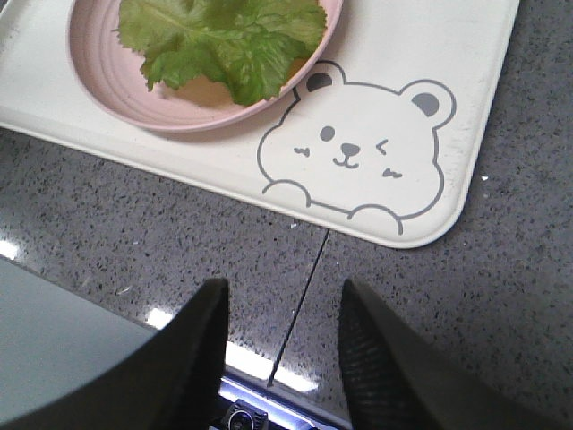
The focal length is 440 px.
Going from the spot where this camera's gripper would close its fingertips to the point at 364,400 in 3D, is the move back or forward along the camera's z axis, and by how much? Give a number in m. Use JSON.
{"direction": "back", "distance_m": 0.026}

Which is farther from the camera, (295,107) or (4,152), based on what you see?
(4,152)

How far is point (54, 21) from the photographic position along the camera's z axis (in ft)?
1.193

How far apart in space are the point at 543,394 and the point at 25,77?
0.402m

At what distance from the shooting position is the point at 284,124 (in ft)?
0.934

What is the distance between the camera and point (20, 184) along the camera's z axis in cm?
31.6

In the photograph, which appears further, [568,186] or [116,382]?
[568,186]

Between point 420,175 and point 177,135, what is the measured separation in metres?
0.159

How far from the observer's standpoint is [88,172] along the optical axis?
0.307 meters

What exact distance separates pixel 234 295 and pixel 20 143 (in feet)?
0.673

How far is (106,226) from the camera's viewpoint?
0.290 meters

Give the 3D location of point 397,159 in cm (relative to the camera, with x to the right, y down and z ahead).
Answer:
(6.6, -2.4, 26.1)

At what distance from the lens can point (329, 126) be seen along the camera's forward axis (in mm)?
278

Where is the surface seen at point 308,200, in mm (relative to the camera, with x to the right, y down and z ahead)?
(13, 0, 264)

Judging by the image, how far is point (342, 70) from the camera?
0.290 metres

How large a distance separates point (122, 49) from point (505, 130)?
26.8 centimetres

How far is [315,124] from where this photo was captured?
0.280 m

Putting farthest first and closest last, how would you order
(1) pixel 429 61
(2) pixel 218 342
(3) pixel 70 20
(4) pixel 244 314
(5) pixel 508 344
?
1. (3) pixel 70 20
2. (1) pixel 429 61
3. (4) pixel 244 314
4. (5) pixel 508 344
5. (2) pixel 218 342

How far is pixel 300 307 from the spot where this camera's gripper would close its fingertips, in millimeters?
130

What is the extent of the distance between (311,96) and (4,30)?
0.276m

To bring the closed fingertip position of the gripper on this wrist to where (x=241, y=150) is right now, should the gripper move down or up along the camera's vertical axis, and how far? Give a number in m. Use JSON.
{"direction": "up", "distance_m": 0.061}

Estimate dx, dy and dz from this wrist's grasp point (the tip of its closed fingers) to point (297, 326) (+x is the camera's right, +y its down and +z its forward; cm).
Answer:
(0.6, 4.0, 12.3)

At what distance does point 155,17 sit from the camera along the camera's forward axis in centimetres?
32.0

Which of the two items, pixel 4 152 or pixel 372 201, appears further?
pixel 4 152

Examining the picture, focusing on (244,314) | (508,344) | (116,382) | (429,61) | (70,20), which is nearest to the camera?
(116,382)

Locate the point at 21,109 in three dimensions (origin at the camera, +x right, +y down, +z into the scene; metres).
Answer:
(-0.202, -0.068, 0.338)

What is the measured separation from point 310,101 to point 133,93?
0.126 m
